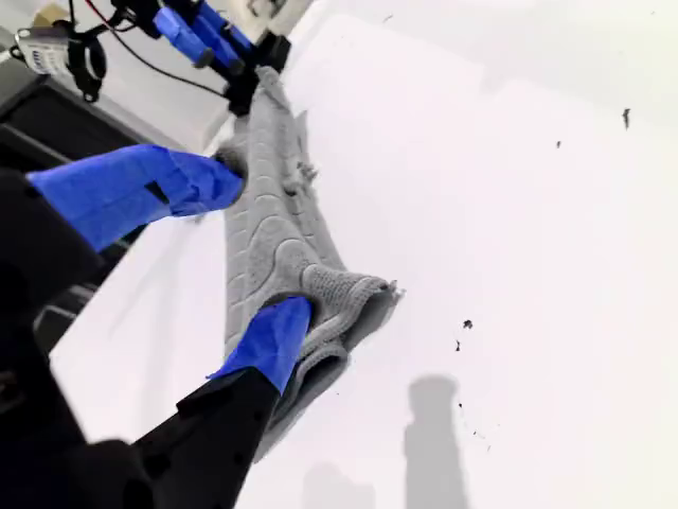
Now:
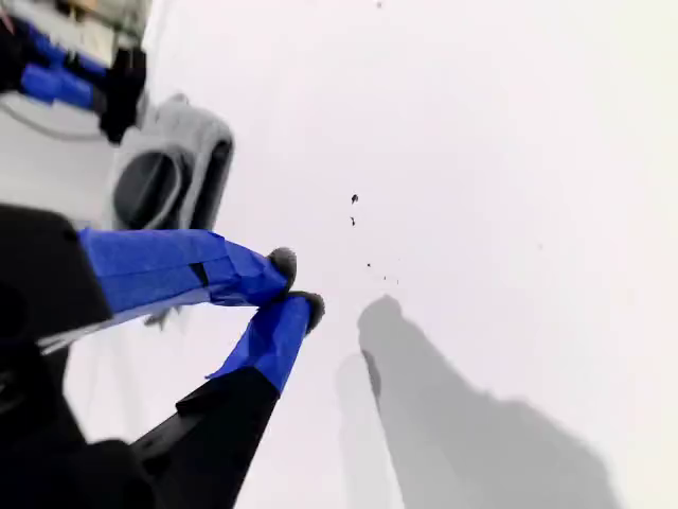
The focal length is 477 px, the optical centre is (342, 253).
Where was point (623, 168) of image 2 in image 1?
out of view
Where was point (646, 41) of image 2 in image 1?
out of view
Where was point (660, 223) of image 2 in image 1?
out of view
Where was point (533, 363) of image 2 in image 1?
out of view
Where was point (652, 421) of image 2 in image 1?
out of view
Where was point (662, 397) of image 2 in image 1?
out of view
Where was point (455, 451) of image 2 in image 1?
out of view
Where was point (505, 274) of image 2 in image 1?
out of view
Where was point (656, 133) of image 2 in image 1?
out of view
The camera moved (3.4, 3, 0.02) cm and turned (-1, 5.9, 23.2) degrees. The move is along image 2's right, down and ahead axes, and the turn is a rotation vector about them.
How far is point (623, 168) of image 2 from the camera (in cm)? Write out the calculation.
In image 1: out of view, so can't triangulate
Depth: about 10.3 cm
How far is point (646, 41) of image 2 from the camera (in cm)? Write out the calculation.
In image 1: out of view, so can't triangulate
Depth: about 10.3 cm
